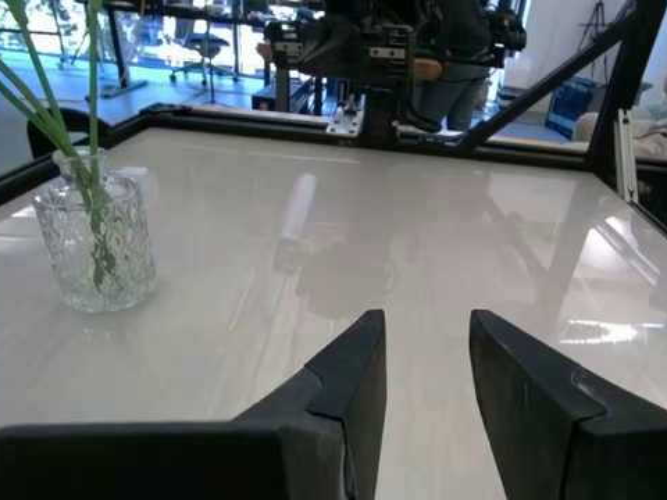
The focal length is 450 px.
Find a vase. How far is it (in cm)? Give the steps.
Position in the image: (91, 210)
Endpoints: (78, 147), (108, 310)
Size in pixels = √((108 - 78)² + (310 - 147)²) = 166 px
Actual size ≈ 11.8 cm
Depth = focal length × actual size / size in pixels = 450 × 11.8 / 166 = 32.0 cm
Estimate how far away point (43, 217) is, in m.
0.30
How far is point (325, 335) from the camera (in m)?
0.34
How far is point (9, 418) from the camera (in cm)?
24.4
